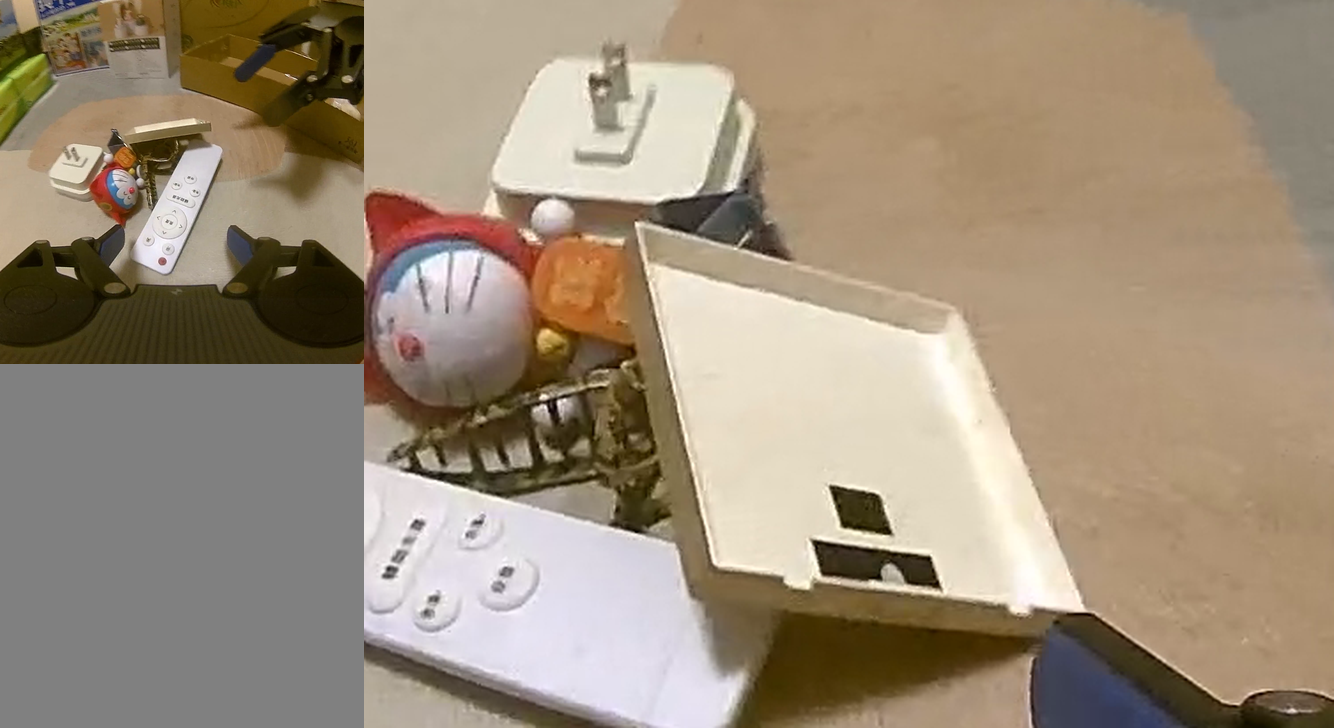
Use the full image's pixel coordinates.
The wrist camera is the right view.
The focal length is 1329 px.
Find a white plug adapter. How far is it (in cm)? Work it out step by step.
Pixel: (619, 142)
Endpoints: (510, 123), (759, 156)
Size in pixels = √((759 − 510)² + (156 − 123)²) = 251 px
Physical size ≈ 6.5 cm
Distance from the camera = focal length × physical size / size in pixels = 1329 × 6.5 / 251 = 34.4 cm
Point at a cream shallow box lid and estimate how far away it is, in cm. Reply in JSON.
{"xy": [836, 454], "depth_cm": 25.4}
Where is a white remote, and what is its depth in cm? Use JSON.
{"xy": [450, 585], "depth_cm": 25.6}
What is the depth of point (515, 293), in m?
0.289
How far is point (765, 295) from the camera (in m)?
0.288
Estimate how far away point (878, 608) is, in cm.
23.1
